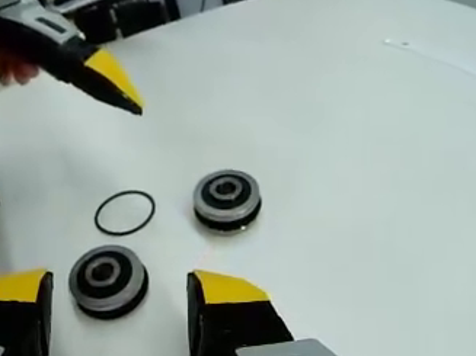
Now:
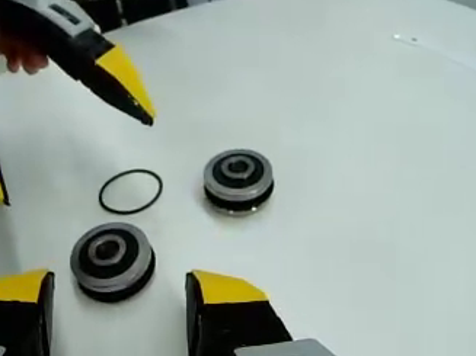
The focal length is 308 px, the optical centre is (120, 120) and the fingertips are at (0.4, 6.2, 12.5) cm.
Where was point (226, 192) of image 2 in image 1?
[215, 213]
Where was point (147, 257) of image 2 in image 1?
[140, 278]
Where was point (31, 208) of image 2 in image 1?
[26, 214]
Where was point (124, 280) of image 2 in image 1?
[119, 299]
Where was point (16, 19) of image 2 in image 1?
[5, 34]
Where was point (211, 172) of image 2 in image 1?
[200, 194]
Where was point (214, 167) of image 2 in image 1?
[203, 189]
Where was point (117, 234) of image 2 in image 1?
[111, 257]
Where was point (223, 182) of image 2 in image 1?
[212, 203]
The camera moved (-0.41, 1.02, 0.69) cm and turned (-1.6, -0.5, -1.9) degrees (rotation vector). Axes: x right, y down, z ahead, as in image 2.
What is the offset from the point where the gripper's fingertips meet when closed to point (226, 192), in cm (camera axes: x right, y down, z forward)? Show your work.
In image 1: (215, 213)
Lens distortion: too large to triangulate
Depth ≈ 15.9 cm
Right of the camera ≈ 5.8 cm
Down from the camera ≈ 4.0 cm
From the fingertips = (right, down, depth) - fingertips = (5.8, 4.0, 15.9) - (0.4, 6.2, 12.5) = (5.4, -2.2, 3.4) cm
Would the fingertips close on that exact spot? no
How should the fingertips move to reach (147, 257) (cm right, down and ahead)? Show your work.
In image 1: (140, 278)
Lens distortion: too large to triangulate
Depth ≈ 13.8 cm
Right of the camera ≈ 1.3 cm
Down from the camera ≈ 6.7 cm
From the fingertips = (right, down, depth) - fingertips = (1.3, 6.7, 13.8) - (0.4, 6.2, 12.5) = (0.9, 0.5, 1.3) cm
Would the fingertips close on that exact spot? maybe
